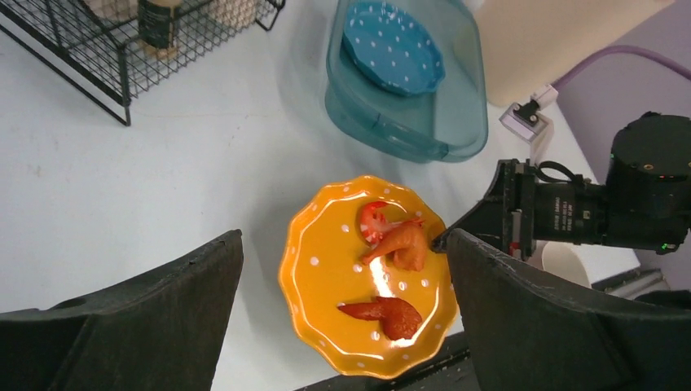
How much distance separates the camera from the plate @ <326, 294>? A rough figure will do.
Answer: 33 cm
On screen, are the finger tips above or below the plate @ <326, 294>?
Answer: above
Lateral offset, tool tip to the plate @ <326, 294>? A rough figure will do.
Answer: left: 2 cm
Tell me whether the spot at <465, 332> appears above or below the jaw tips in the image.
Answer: below
